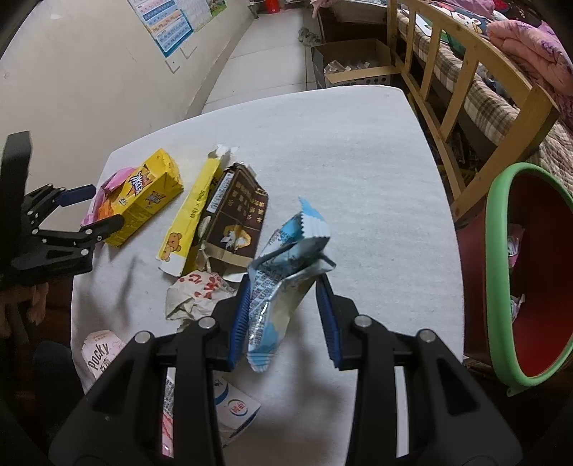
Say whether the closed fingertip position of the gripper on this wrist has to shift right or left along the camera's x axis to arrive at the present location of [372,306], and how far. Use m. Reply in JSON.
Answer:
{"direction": "right", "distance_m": 0.066}

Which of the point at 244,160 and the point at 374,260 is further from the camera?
the point at 244,160

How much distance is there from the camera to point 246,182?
0.586 feet

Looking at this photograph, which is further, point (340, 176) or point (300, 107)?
point (300, 107)

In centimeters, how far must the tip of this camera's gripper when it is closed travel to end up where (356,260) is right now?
6.9

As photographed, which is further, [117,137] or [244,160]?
[117,137]

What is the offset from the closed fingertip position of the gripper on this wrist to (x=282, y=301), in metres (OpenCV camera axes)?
(-0.002, 0.000, -0.029)

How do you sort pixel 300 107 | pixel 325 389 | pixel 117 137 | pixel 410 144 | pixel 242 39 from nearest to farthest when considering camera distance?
pixel 325 389, pixel 410 144, pixel 300 107, pixel 117 137, pixel 242 39

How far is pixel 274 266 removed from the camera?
0.350ft

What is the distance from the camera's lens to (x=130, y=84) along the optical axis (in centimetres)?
57.2

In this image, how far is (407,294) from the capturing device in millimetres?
148

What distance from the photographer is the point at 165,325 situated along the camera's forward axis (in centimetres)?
18.4

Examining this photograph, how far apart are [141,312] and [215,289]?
138 mm

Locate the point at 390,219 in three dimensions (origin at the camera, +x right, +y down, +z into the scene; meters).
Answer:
(0.090, -0.005, 0.173)

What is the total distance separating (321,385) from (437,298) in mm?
116

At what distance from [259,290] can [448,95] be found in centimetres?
58.6

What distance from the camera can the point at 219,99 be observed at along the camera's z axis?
1.070m

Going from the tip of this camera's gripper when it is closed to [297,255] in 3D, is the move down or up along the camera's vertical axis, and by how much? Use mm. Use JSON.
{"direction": "up", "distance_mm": 23}

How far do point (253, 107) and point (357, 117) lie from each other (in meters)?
0.138

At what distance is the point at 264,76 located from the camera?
3.471 feet

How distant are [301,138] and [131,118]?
0.792m

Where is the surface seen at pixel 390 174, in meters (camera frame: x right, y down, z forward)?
(0.099, -0.048, 0.188)

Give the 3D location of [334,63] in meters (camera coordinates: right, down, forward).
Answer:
(0.193, -0.630, 0.677)

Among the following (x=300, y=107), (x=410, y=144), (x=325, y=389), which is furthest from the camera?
(x=300, y=107)

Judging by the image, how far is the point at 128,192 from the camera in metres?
0.210

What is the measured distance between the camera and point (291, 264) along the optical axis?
10.1 cm

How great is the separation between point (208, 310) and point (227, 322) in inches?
2.02
